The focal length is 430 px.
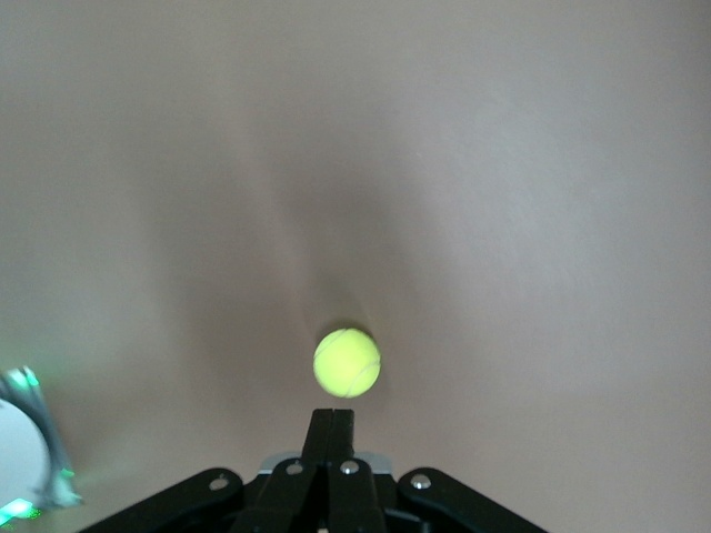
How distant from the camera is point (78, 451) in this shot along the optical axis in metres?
0.552

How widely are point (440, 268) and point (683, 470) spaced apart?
12.00 inches

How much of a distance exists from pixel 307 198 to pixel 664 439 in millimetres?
422

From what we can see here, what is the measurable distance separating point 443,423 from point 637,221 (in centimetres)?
27.1

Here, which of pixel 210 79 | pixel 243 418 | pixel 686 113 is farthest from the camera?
pixel 243 418

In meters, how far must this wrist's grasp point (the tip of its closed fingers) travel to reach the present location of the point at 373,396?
0.309

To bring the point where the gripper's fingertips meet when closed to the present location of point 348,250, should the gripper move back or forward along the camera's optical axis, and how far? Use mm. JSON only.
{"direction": "forward", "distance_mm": 279}

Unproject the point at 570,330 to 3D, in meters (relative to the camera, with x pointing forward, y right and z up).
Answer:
(0.411, 0.203, -0.057)

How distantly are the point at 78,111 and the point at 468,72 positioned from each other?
418 millimetres

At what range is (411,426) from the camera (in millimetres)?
464

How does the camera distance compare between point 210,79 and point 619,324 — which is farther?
point 210,79

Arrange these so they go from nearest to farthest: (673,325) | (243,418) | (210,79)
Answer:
(673,325) → (210,79) → (243,418)

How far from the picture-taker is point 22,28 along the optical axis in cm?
46.6

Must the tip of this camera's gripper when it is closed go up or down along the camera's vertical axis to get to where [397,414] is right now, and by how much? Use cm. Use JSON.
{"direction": "down", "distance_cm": 9.3}

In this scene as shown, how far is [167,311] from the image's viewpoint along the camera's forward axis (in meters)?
0.498

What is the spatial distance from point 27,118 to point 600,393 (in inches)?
26.78

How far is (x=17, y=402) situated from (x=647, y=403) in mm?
736

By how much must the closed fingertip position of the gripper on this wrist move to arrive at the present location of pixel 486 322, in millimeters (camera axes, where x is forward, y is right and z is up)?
(263, 136, 11)

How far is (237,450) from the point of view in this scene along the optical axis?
512mm

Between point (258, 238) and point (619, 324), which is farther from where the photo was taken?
point (258, 238)

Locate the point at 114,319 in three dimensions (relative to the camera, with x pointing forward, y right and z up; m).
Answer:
(0.513, -0.292, -0.057)

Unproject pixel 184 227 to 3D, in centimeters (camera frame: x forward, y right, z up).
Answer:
(47.4, -19.2, 4.9)

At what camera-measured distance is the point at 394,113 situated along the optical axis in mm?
409

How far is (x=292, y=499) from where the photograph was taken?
0.336 ft

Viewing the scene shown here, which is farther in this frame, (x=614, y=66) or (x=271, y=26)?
(x=271, y=26)

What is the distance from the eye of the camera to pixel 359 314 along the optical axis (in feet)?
1.482

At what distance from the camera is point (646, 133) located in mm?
368
